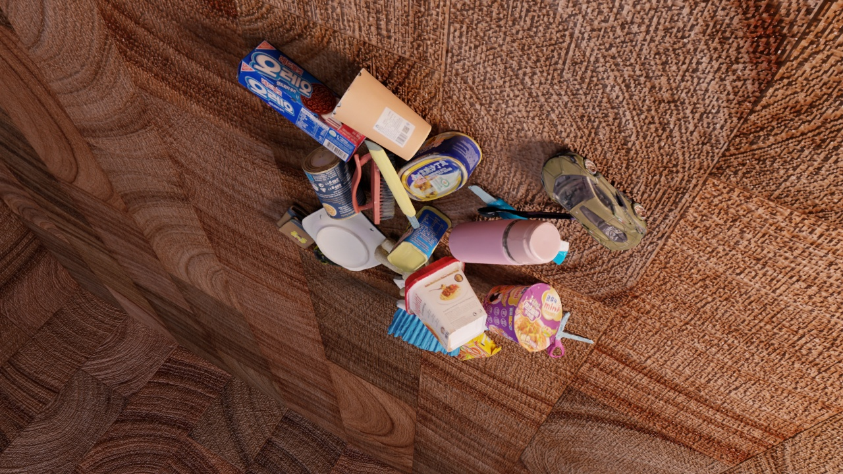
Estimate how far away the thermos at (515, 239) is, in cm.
88.1
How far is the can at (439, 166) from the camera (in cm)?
87.0
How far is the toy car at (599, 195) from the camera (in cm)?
76.5
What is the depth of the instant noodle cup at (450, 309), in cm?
102.7
